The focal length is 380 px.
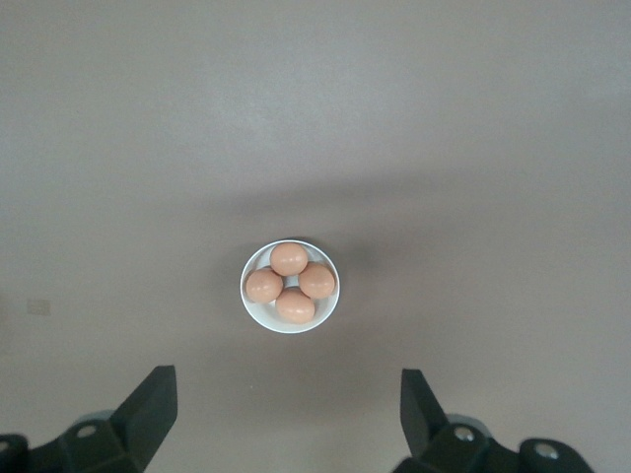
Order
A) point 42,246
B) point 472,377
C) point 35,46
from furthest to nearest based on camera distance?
point 472,377 → point 42,246 → point 35,46

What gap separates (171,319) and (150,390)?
16.22 inches

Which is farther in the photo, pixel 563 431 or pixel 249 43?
pixel 563 431

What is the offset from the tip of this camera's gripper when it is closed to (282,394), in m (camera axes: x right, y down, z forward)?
(-0.039, 0.161, 0.373)

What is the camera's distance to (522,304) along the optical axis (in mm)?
518

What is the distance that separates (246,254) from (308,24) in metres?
0.286

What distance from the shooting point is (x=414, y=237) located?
49.4 centimetres

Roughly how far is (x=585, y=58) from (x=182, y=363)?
64.1cm

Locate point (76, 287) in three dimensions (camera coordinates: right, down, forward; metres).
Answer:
(-0.318, 0.065, 0.498)

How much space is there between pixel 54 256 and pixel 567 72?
680mm

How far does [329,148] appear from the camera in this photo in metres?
0.468

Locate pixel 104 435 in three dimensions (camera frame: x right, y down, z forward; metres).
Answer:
(-0.060, 0.055, 0.105)

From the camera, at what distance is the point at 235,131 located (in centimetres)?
46.1

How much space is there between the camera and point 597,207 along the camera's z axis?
0.492m

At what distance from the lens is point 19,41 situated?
433mm

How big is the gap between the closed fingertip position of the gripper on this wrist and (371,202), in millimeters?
345

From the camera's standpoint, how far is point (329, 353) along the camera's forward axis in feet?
1.722

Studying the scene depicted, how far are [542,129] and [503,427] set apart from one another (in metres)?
0.422

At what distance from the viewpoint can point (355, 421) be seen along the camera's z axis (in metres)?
0.547

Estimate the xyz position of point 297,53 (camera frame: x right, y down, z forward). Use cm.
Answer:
(-2.4, -21.5, 44.3)

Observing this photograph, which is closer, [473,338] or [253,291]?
[253,291]

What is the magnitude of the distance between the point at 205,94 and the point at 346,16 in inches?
7.36

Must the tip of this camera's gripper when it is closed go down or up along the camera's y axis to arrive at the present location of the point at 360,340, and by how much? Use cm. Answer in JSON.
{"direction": "down", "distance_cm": 8.0}

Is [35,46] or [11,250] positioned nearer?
[35,46]

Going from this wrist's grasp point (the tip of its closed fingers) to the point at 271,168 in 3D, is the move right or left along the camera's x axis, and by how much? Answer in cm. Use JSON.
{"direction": "left", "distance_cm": 4.6}

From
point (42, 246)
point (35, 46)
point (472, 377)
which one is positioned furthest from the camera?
point (472, 377)

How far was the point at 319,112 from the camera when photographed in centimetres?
45.8
